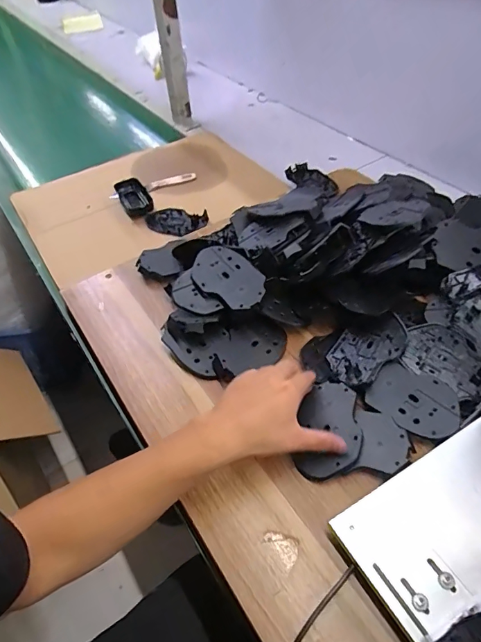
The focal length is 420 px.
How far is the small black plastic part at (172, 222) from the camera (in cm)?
77.8
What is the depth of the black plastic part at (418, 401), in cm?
47.1
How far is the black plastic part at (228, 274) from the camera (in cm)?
55.4
